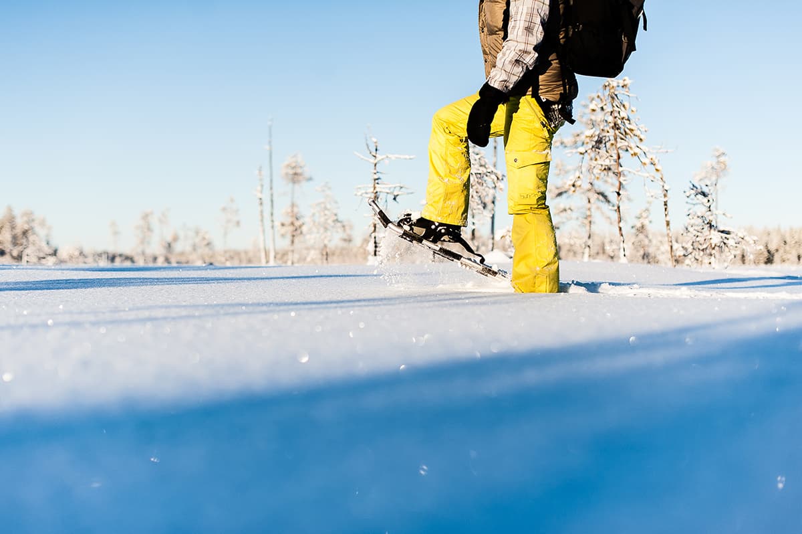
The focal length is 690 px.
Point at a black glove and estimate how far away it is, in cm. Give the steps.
Pixel: (484, 114)
Endpoints: (474, 144), (493, 87)
Size in the image = √((493 − 474)² + (144 − 87)²) = 60 px
Real size ≈ 19.9 cm
Distance = focal length × real size ÷ size in the image = 690 × 19.9 ÷ 60 = 228.8 cm
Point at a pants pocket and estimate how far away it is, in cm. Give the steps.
Pixel: (526, 180)
Endpoints: (524, 213), (530, 150)
Size in the image = √((530 − 524)² + (213 − 150)²) = 63 px
Real size ≈ 21.3 cm
Distance = focal length × real size ÷ size in the image = 690 × 21.3 ÷ 63 = 233.3 cm
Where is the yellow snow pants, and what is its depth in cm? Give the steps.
Pixel: (520, 182)
Endpoints: (460, 100), (553, 292)
Size in the image = √((553 − 460)² + (292 − 100)²) = 213 px
Real size ≈ 72.4 cm
Distance = focal length × real size ÷ size in the image = 690 × 72.4 ÷ 213 = 234.5 cm
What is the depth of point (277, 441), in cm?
89.8
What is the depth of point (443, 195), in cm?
242.4
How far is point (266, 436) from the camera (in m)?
0.90
